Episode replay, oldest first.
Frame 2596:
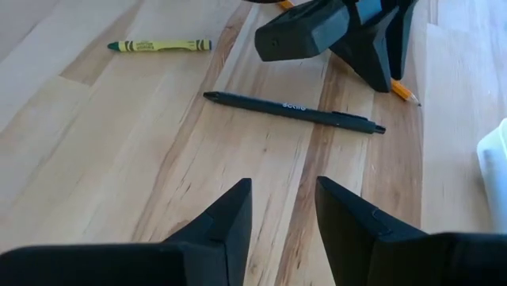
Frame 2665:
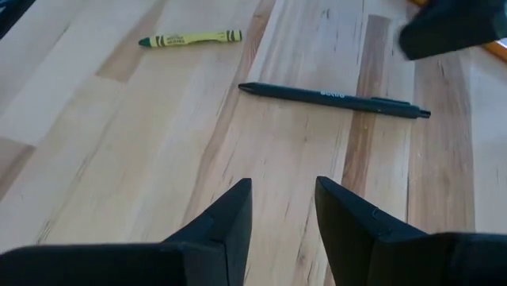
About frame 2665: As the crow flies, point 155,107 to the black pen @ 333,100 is 14 centimetres.
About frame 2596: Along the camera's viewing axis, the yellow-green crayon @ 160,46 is 22 centimetres out.
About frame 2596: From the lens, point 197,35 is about 24 centimetres away.
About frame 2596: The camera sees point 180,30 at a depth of 24 centimetres.
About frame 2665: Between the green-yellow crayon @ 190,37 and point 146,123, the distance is 8 centimetres.
